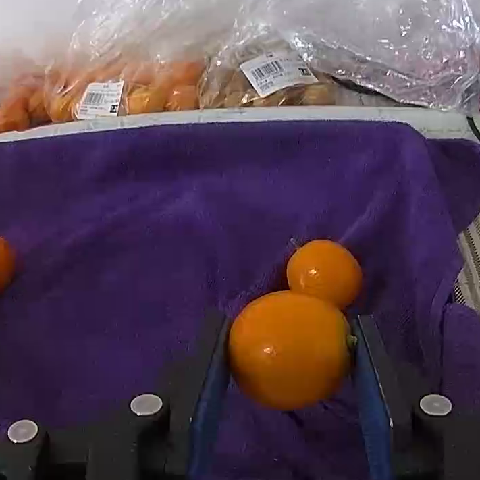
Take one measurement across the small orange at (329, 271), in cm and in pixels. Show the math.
Real size ≈ 3.2 cm
Edge pixels: (290, 257), (361, 284)
Apparent size = √((361 - 290)² + (284 - 257)²) = 76 px
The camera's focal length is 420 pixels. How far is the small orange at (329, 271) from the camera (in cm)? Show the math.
Depth = focal length × real size / apparent size = 420 × 3.2 / 76 = 17.7 cm
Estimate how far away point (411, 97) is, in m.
0.252
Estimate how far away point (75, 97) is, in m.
0.344
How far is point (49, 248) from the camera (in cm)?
22.6
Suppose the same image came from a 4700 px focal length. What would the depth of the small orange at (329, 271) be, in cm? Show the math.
Depth = focal length × real size / apparent size = 4700 × 3.2 / 76 = 197.9 cm
